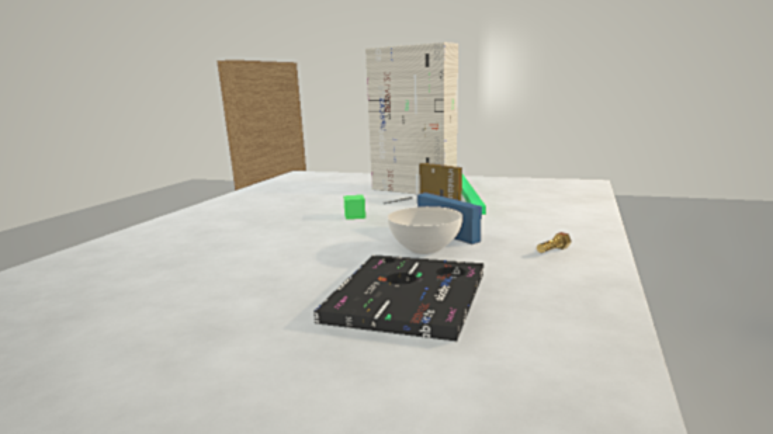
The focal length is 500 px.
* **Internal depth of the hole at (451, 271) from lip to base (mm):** 8
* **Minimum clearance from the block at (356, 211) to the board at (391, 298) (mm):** 208
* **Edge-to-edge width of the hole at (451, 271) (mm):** 31
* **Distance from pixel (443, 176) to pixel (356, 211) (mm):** 168
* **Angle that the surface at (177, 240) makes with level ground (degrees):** 0
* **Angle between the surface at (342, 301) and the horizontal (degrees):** 0
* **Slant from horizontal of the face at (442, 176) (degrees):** 90
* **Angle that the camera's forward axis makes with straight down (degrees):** 75
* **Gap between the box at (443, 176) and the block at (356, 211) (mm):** 128
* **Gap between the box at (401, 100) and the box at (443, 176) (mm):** 23
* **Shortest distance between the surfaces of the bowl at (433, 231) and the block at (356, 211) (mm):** 130
